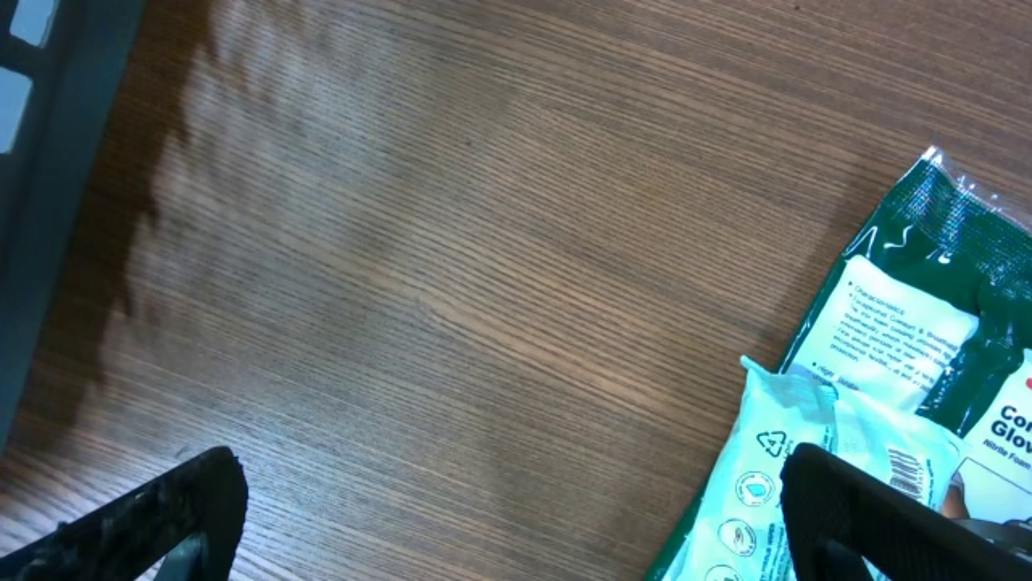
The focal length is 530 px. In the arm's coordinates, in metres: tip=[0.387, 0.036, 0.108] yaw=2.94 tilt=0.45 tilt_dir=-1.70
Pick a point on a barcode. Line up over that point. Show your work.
Barcode: at (908, 470)
Spot straight below the gripper: (525, 373)
Error right in the picture ≈ 0.135 m
Error up in the picture ≈ -0.028 m
Picture right, in the arm's axes = (cos(yaw), sin(yaw)) = (cos(2.94), sin(2.94)) = (-0.980, 0.200)
Picture up, in the arm's axes = (-sin(yaw), cos(yaw)) = (-0.200, -0.980)
Move = error right * picture right + error up * picture up = 0.135 * (-0.980, 0.200) + (-0.028) * (-0.200, -0.980) = (-0.127, 0.054) m
Goal = tip + move = (0.387, 0.036) + (-0.127, 0.054) = (0.260, 0.090) m
Length of the move = sqrt((-0.127)^2 + 0.054^2) = 0.138 m
Already lined up (within 0.02 m)? 0.138 >= 0.02, so no
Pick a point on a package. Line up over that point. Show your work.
Package: at (797, 410)
Spot straight below the gripper: (525, 373)
Error right in the picture ≈ 0.094 m
Error up in the picture ≈ -0.007 m
Picture right, in the arm's axes = (cos(yaw), sin(yaw)) = (cos(2.94), sin(2.94)) = (-0.980, 0.200)
Picture up, in the arm's axes = (-sin(yaw), cos(yaw)) = (-0.200, -0.980)
Move = error right * picture right + error up * picture up = 0.094 * (-0.980, 0.200) + (-0.007) * (-0.200, -0.980) = (-0.091, 0.026) m
Goal = tip + move = (0.387, 0.036) + (-0.091, 0.026) = (0.296, 0.062) m
Length of the move = sqrt((-0.091)^2 + 0.026^2) = 0.095 m
Already lined up (within 0.02 m)? 0.095 >= 0.02, so no
